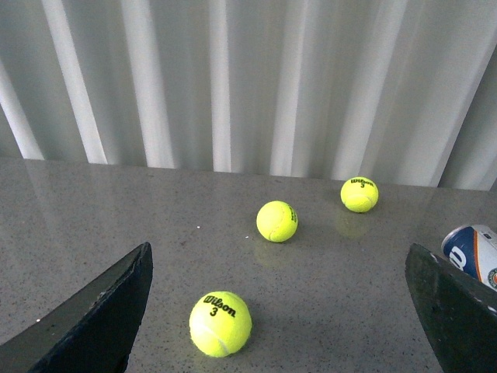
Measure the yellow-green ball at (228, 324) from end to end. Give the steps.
Physical size ≈ 6.6 cm
Endpoints: (189, 324), (251, 324)
Size in the image = 251 − 189 = 62 px
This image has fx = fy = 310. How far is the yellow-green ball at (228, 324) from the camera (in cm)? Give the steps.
Distance from the camera = focal length × physical size / size in the image = 310 × 6.6 / 62 = 33.0 cm
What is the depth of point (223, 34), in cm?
55.0
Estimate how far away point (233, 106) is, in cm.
62.6
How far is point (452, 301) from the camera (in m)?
0.079
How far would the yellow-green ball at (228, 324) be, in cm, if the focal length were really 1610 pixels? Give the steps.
Distance from the camera = focal length × physical size / size in the image = 1610 × 6.6 / 62 = 171.4 cm
